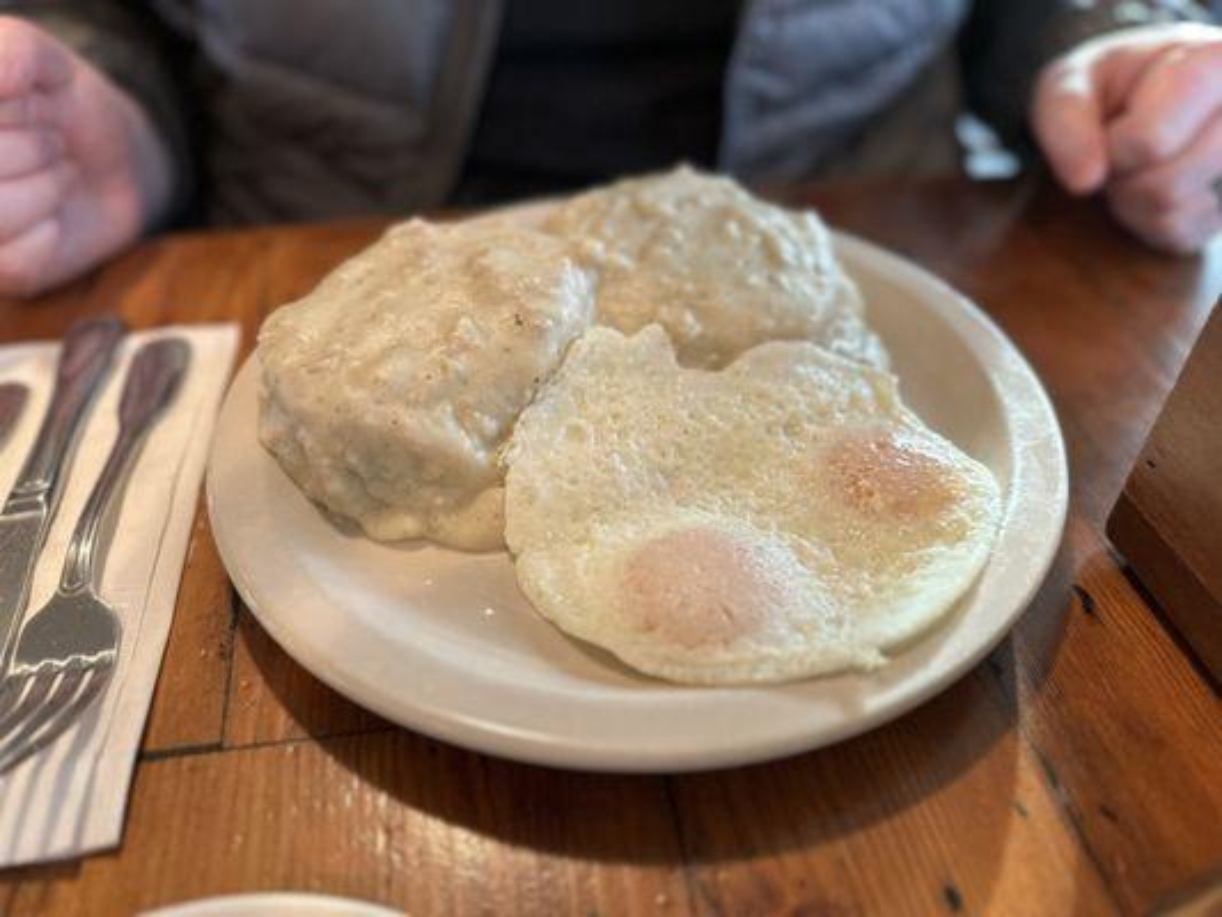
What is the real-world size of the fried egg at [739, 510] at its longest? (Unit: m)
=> The object referred to as the fried egg at [739, 510] is roughly 0.151 meters long.
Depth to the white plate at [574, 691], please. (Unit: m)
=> From the viewpoint of this photo, the white plate at [574, 691] is 0.433 meters away.
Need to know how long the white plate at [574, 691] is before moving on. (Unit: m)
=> The longest visible dimension of the white plate at [574, 691] is 0.235 meters.
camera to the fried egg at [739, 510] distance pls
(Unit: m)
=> In camera coordinates, the fried egg at [739, 510] has a depth of 0.477 meters.
